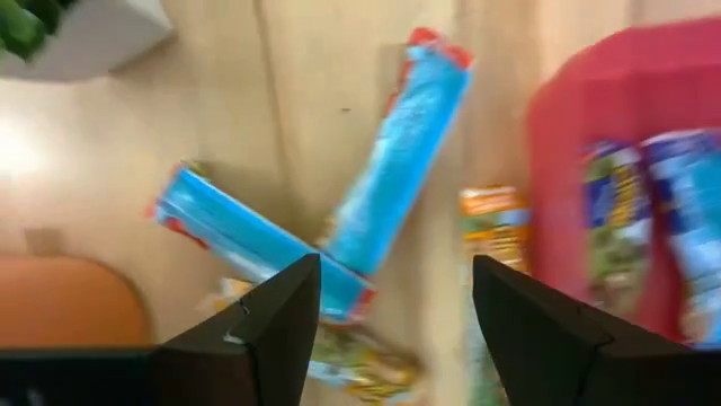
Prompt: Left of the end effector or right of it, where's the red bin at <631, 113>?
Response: Right

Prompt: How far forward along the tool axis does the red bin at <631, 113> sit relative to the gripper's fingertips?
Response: 0.097 m

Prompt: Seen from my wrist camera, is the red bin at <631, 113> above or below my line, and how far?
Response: Up 0.037 m

